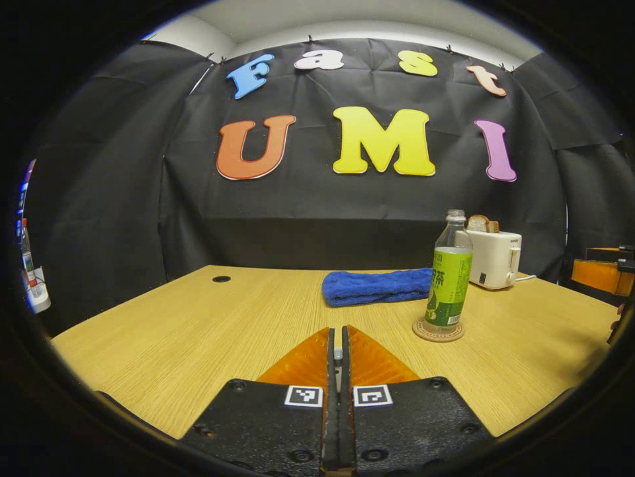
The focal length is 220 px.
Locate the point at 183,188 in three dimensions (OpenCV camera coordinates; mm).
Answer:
(-532, -224, 692)

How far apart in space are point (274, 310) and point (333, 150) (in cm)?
56.1

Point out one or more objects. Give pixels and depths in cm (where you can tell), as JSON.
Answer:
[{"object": "water bottle", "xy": [450, 271]}, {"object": "blue towel", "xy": [376, 285], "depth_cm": 40.9}, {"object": "wooden bench", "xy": [191, 332], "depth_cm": 26.1}, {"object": "white toaster", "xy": [495, 260], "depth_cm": 35.6}, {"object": "round coaster", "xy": [438, 329], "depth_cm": 24.8}]

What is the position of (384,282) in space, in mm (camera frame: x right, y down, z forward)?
(142, 106, 424)

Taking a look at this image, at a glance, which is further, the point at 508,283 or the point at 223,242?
the point at 223,242

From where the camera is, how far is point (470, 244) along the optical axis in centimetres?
23.0

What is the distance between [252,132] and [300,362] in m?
0.830

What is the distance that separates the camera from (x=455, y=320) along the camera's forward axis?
9.32 inches

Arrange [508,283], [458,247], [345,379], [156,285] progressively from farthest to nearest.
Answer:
[156,285]
[508,283]
[458,247]
[345,379]

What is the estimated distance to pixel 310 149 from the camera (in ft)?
2.121

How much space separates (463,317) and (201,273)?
0.707 m

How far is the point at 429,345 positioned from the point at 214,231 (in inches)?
28.93

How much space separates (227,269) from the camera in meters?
0.671

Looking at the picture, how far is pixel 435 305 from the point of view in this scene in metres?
0.252

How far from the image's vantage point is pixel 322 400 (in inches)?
2.35

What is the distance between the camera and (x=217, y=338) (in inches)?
10.08

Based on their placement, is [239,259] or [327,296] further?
[239,259]

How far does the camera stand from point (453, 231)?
0.240 m
